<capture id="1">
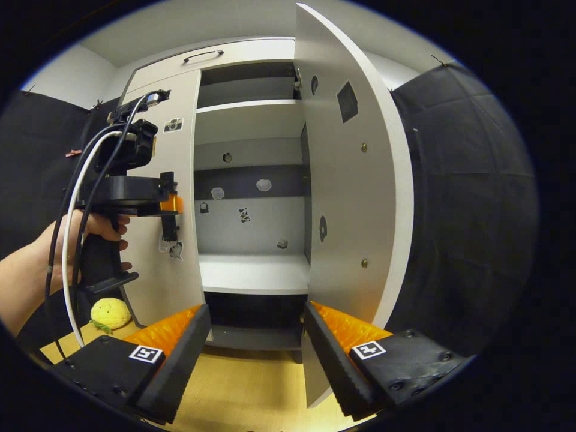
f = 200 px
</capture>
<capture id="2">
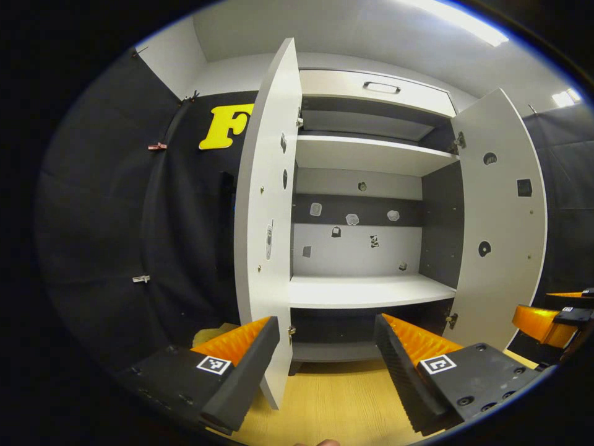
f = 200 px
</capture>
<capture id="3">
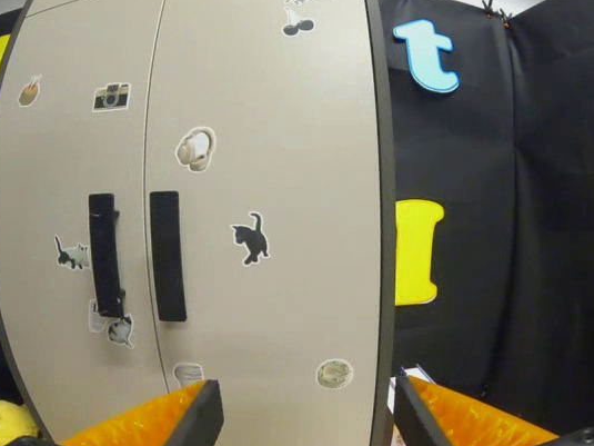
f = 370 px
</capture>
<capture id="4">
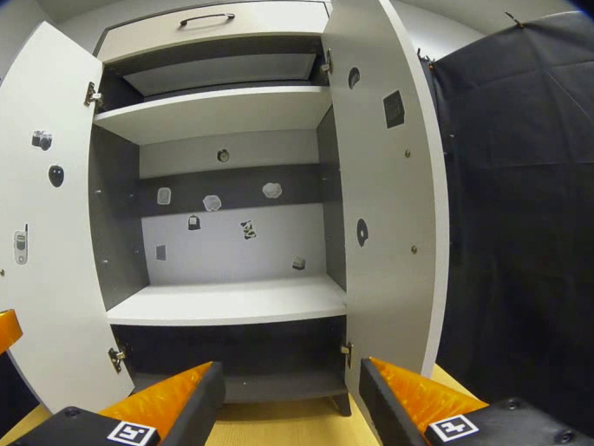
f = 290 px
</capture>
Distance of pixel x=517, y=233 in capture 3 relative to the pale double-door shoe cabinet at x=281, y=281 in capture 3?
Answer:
~32.6 inches
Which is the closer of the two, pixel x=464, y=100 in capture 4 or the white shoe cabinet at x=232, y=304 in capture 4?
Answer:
The white shoe cabinet at x=232, y=304 in capture 4 is in front.
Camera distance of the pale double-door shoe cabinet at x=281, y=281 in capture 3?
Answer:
I'd estimate 14.4 inches.
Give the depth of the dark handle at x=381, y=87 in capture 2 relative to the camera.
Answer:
The camera is 16.5 inches from the dark handle at x=381, y=87 in capture 2.
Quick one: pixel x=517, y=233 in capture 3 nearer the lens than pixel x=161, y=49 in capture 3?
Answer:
No
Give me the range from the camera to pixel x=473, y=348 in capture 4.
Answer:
Pixel x=473, y=348 in capture 4 sits about 29.8 inches away.
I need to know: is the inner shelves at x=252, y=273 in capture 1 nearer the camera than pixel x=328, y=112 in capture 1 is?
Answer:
No
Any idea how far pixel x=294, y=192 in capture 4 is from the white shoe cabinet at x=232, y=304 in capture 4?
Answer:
11.4 inches or so.
